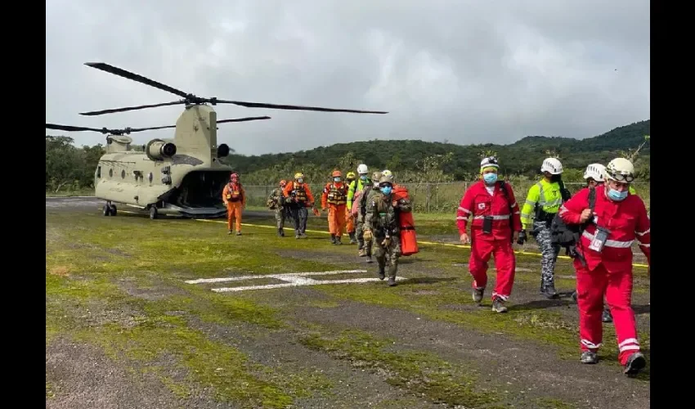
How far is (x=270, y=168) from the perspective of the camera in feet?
156

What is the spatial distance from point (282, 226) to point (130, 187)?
474 inches

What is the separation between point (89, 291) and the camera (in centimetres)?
1002

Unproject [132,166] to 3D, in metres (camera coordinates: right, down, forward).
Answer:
(-10.25, -1.82, 28.19)

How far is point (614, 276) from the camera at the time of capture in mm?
5621

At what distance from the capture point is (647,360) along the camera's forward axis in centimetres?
590

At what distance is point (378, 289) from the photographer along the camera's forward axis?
10.2 meters

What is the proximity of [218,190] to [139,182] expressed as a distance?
3892mm

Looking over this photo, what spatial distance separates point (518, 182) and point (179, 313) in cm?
2431

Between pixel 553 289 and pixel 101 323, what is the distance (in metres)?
6.62

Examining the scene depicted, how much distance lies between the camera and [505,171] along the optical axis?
187 ft

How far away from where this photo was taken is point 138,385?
5.24 m

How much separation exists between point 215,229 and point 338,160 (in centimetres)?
5171

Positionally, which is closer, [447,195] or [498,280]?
[498,280]

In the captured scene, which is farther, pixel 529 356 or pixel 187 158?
pixel 187 158

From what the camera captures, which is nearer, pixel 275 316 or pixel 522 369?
pixel 522 369

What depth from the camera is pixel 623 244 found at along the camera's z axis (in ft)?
18.4

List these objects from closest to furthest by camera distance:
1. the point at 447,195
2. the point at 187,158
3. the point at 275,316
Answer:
the point at 275,316, the point at 187,158, the point at 447,195

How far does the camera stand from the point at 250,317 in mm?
8023

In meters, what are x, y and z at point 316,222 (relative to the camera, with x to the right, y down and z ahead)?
(-1.39, 0.83, 26.72)

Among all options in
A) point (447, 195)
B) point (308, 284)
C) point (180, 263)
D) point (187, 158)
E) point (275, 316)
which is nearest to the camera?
point (275, 316)

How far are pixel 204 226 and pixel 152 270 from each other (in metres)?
11.5

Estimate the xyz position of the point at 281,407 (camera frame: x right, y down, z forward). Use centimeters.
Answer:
(-52, 161, 467)
